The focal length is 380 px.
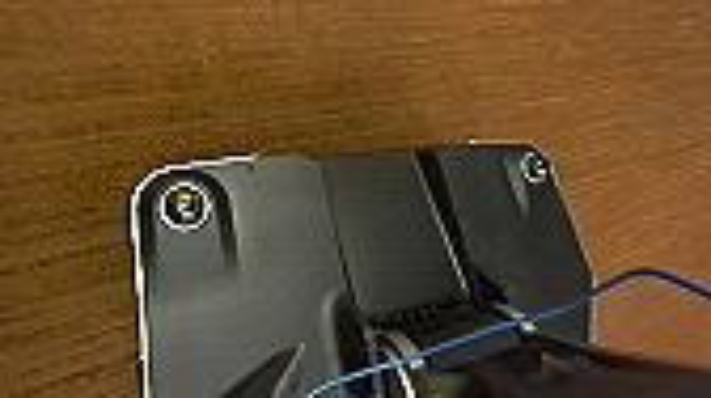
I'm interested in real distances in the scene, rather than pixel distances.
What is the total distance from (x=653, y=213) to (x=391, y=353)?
1086 mm

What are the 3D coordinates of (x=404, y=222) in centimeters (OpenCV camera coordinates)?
(7.3, 3.4, 57.2)

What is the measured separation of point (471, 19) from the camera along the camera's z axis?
0.989m

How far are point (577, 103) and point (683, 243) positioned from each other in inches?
20.86

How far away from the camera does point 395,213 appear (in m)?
0.574

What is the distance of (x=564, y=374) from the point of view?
0.316 metres

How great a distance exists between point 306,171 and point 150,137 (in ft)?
1.323

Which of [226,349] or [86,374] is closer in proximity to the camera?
[226,349]

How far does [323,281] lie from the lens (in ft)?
1.538

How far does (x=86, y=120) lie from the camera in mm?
681

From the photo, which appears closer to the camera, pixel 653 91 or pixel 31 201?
pixel 31 201

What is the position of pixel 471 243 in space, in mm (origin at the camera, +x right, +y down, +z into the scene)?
(170, 65, 560)

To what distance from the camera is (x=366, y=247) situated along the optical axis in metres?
0.537

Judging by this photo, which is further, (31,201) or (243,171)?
(31,201)

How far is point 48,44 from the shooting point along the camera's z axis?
0.674 m

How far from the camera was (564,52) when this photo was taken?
1.064m

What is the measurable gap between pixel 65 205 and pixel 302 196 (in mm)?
467
